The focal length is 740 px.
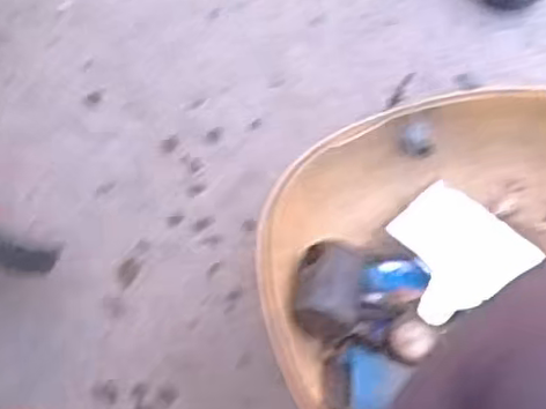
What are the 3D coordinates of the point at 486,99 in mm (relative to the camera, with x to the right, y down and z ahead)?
(205, -101, 713)

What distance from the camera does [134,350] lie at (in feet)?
2.375

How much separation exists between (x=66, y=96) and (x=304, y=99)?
274 millimetres

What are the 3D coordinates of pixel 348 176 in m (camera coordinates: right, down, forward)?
(0.072, -0.028, 0.711)

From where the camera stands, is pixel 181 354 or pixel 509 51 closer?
pixel 181 354

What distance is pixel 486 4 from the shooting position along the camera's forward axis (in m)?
0.882

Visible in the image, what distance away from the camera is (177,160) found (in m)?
0.801

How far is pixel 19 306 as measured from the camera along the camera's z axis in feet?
2.383

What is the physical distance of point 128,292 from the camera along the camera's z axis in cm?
74.8

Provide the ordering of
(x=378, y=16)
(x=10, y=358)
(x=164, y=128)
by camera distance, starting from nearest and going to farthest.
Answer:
(x=10, y=358), (x=164, y=128), (x=378, y=16)

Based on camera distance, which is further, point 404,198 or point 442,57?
point 442,57

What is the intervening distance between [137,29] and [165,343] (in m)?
0.378

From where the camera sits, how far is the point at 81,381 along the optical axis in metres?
0.705

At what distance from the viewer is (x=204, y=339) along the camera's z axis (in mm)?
732

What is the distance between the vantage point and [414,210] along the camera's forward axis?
727mm

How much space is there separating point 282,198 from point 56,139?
29.6 cm

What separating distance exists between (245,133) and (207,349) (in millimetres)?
238

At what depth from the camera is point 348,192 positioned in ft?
2.383

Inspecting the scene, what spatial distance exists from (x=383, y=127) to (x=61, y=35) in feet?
1.380

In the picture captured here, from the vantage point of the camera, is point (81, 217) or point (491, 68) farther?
point (491, 68)

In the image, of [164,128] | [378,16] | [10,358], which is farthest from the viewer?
[378,16]

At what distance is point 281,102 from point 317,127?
5.2 cm

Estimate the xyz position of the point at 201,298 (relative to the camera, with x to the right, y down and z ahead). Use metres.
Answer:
(-0.071, 0.094, 0.747)
